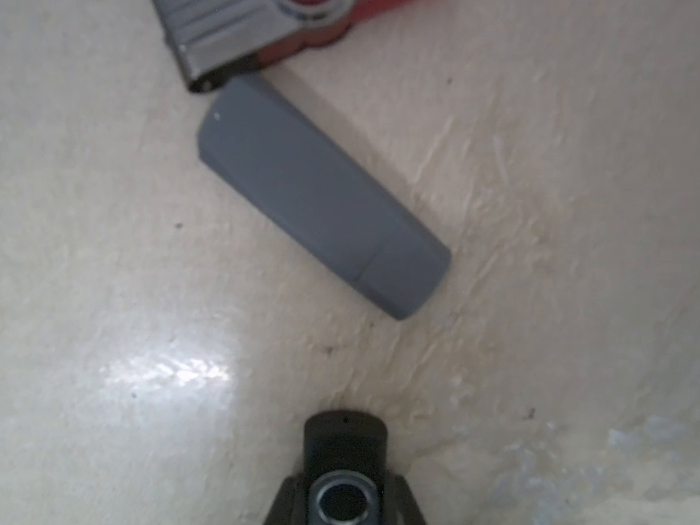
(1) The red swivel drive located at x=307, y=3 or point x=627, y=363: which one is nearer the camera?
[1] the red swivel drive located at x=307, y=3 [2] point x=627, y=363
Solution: 1
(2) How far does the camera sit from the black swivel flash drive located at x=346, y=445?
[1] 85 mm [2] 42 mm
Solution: 1
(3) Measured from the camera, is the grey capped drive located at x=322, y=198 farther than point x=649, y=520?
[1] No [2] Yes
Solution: 1
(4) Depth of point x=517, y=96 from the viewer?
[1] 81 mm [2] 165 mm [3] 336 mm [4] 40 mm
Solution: 1
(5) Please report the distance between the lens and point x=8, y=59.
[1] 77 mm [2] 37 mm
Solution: 1
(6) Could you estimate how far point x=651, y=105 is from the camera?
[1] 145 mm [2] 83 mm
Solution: 2
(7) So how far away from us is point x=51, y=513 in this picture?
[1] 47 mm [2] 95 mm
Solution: 2
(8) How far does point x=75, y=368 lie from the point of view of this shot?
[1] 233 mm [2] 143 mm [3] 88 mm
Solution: 3
